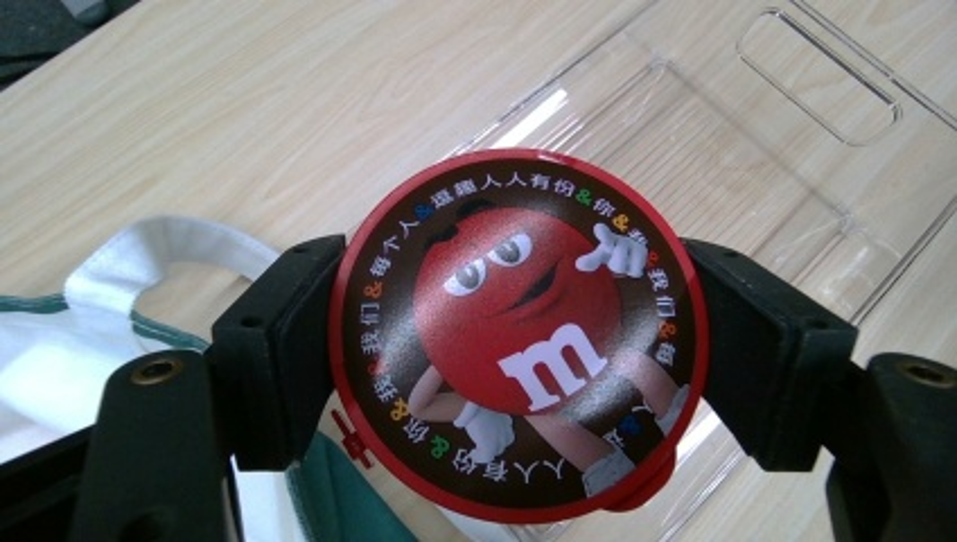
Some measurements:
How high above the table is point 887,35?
0.0 centimeters
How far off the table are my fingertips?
15.3 centimeters
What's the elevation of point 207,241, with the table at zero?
3.2 centimeters
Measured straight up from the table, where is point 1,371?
5.1 centimeters
